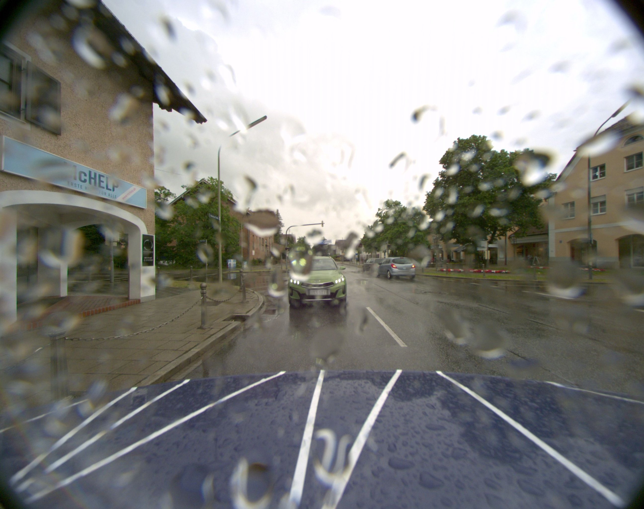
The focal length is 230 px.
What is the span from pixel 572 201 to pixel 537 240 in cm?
525

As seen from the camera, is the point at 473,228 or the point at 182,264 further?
the point at 182,264

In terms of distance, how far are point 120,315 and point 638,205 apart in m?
33.3

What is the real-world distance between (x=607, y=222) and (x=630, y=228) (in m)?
1.54

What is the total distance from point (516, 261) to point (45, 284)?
4044cm

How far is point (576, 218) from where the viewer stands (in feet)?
71.7

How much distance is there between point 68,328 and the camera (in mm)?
4906

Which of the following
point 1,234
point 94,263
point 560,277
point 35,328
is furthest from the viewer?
point 94,263

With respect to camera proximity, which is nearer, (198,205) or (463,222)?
(463,222)

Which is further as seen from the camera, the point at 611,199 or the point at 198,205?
the point at 198,205

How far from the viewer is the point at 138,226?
6716 mm

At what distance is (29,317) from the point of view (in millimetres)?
5050

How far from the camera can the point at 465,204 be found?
65.6 feet

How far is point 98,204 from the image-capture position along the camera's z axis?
5.52 meters

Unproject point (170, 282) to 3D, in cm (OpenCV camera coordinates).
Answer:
(-920, 154, 1361)

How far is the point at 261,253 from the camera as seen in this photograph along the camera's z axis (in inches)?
2008

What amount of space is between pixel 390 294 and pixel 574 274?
17127mm

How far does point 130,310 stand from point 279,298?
4547mm

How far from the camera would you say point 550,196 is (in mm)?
21062

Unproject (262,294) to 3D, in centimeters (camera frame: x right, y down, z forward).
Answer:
(-270, 167, 1013)

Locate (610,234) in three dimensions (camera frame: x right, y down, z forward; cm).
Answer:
(2461, -189, 1935)

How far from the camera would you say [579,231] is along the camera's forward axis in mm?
21628

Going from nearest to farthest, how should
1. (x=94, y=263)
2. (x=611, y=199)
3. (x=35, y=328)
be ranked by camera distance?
(x=35, y=328), (x=611, y=199), (x=94, y=263)
